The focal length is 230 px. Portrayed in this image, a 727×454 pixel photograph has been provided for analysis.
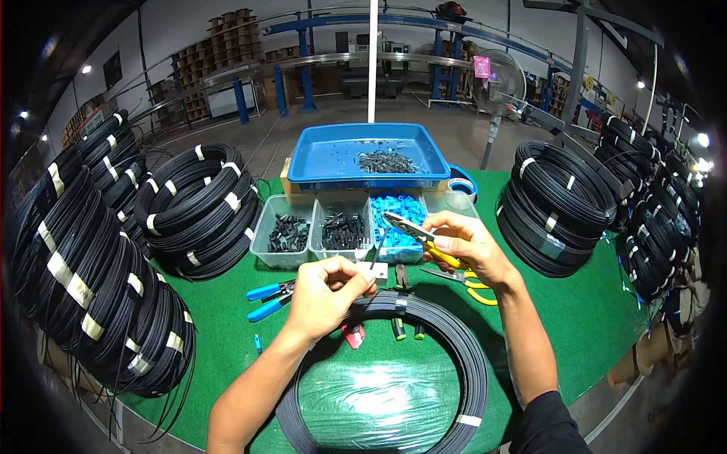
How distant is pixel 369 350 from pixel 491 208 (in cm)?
49.9

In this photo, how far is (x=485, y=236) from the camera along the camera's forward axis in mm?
256

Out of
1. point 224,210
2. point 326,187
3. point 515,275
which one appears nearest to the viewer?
point 515,275

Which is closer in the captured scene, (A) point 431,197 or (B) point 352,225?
(B) point 352,225

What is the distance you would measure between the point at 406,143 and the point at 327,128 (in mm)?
232

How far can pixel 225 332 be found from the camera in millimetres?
352

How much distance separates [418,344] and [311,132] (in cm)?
59.4

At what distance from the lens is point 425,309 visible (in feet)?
1.132

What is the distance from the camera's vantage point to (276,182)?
2.191ft

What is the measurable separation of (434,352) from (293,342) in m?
0.241

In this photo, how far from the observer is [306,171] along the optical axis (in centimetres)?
53.1

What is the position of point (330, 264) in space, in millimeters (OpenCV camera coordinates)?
(-36, 41, 268)

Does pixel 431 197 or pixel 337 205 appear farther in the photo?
pixel 431 197

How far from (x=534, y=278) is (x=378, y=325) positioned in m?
0.368

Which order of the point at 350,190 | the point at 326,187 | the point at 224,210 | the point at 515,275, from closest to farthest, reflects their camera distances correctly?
the point at 515,275 < the point at 224,210 < the point at 350,190 < the point at 326,187

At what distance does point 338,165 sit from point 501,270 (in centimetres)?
43.5

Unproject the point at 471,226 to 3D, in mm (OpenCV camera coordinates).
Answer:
(135, -3, 263)

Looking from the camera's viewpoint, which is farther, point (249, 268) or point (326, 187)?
point (326, 187)

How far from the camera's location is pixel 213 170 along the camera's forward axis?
539mm

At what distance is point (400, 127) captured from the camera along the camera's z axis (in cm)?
64.1

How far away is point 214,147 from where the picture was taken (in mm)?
482

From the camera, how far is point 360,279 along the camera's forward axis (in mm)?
259

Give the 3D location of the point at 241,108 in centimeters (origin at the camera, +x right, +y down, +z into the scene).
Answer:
(-193.3, -194.6, 304.1)
